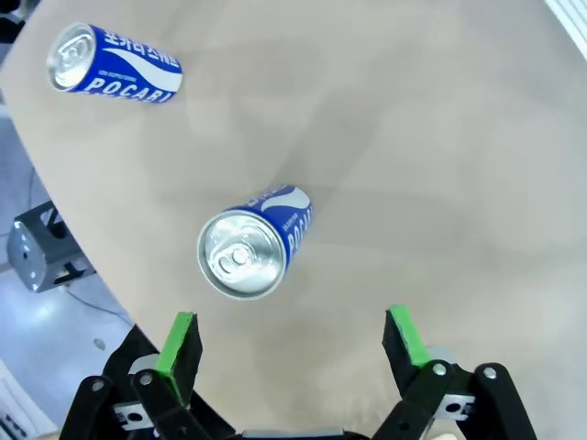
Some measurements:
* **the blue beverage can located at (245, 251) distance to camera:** 18.1 cm
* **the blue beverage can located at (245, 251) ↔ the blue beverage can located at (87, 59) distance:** 17.0 cm
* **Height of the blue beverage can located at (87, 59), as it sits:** 12.9 cm
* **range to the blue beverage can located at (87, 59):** 17.5 cm
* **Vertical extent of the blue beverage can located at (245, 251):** 12.9 cm
